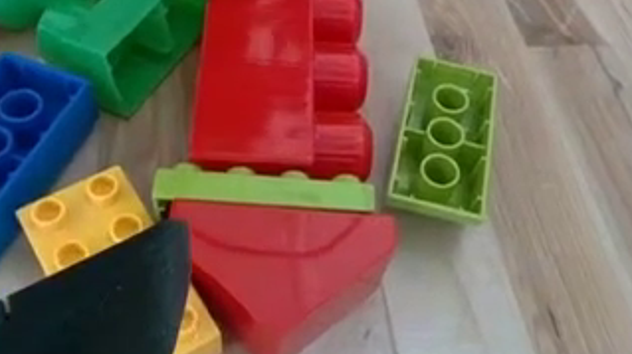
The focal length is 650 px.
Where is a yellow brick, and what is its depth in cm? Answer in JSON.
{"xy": [86, 216], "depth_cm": 18.5}
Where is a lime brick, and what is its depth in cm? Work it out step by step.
Position in the image: (438, 178)
Endpoints: (398, 131), (491, 149)
Span in pixels = √((491 - 398)² + (149 - 131)²) = 95 px
Physical span ≈ 3.2 cm
Distance from the camera = focal length · physical span / span in pixels = 650 · 3.2 / 95 = 21.9 cm
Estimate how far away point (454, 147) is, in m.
0.218
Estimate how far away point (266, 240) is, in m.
0.179
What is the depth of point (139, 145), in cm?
22.6
